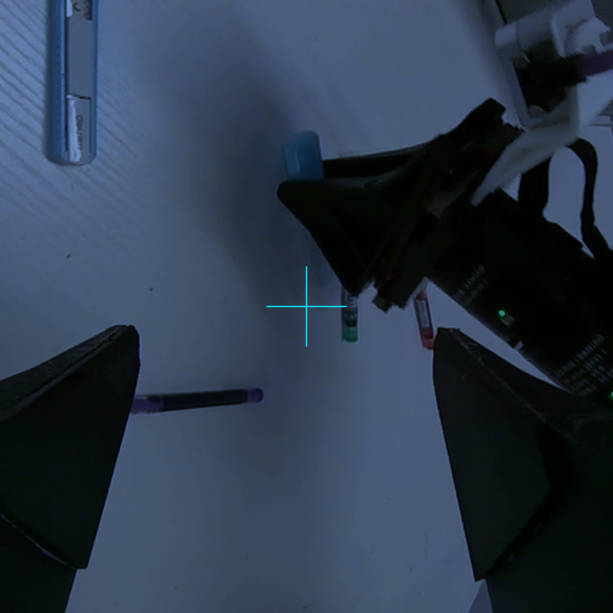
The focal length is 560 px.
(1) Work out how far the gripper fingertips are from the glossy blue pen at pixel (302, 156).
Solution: Distance from the claw tips to the glossy blue pen at pixel (302, 156) is estimated at 188 millimeters.
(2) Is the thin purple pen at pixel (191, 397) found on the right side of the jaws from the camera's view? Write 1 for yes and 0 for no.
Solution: 0
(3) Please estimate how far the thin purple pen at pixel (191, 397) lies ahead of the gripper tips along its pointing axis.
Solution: In the gripper's forward direction, the gap from the tips to the thin purple pen at pixel (191, 397) measures 73 millimeters.
